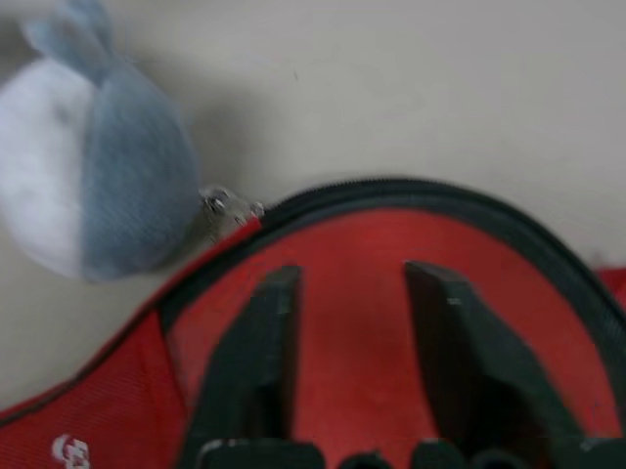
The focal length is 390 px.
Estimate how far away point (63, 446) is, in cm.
13.1
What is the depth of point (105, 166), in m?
0.121
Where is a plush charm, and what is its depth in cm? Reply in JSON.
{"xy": [99, 165], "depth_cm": 12.0}
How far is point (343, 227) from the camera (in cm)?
15.8
